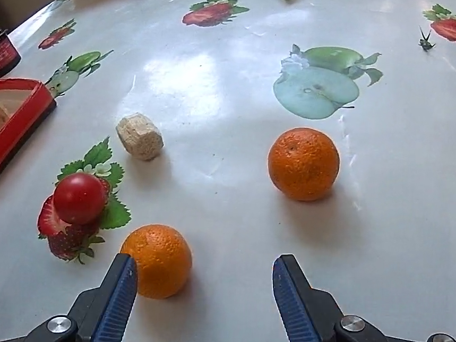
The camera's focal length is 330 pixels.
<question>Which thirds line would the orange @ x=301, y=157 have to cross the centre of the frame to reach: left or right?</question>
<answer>left</answer>
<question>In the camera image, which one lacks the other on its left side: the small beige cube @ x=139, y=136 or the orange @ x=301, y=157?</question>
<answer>the small beige cube</answer>
